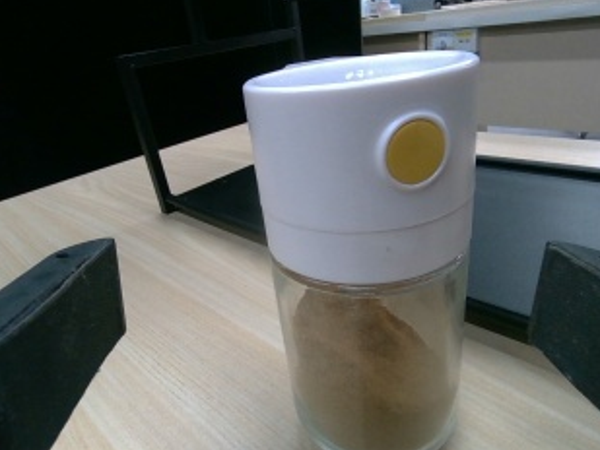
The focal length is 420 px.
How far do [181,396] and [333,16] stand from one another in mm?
1616

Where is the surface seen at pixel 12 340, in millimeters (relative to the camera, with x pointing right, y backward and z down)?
(-40, -57, 16)

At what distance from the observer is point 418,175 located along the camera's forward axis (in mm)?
103

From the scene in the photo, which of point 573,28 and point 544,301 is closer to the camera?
point 544,301

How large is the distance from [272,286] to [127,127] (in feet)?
4.112

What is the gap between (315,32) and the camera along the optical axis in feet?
4.965

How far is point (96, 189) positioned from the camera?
482mm

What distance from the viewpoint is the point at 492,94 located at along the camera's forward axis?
1.588 meters

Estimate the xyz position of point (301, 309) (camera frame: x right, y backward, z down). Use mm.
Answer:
(0, -129, 26)

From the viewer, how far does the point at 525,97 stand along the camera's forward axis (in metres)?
1.518

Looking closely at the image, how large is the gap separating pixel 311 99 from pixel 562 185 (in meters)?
0.314

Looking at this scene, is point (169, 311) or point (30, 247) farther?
point (30, 247)

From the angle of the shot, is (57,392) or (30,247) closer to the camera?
(57,392)

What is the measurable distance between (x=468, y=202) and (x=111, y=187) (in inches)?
17.97

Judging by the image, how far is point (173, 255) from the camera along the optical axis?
32.2 centimetres

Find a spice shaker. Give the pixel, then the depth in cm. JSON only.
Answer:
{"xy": [364, 253], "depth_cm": 11.1}

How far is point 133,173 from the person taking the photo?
1.712 feet

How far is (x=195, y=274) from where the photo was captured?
0.956 ft
